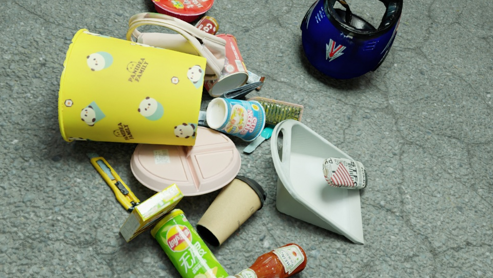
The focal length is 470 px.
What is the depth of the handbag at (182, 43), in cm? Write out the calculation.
Edges: (129, 18), (224, 65)
Physical size across the line of sight ≈ 22.9 cm
Size in the image = √((224 - 129)² + (65 - 18)²) = 106 px
Depth = focal length × physical size / size in the image = 470 × 22.9 / 106 = 101.5 cm
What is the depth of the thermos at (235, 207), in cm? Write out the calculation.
Edges: (200, 236), (257, 183)
Physical size across the line of sight ≈ 15.6 cm
Size in the image = √((257 - 200)² + (236 - 183)²) = 78 px
Depth = focal length × physical size / size in the image = 470 × 15.6 / 78 = 94.0 cm
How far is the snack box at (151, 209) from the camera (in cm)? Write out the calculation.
Edges: (120, 233), (179, 189)
Physical size across the line of sight ≈ 13.5 cm
Size in the image = √((179 - 120)² + (233 - 189)²) = 74 px
Depth = focal length × physical size / size in the image = 470 × 13.5 / 74 = 85.7 cm
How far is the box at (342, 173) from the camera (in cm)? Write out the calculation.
Edges: (322, 171), (366, 175)
Physical size across the line of sight ≈ 9.8 cm
Size in the image = √((366 - 322)² + (175 - 171)²) = 44 px
Depth = focal length × physical size / size in the image = 470 × 9.8 / 44 = 104.7 cm
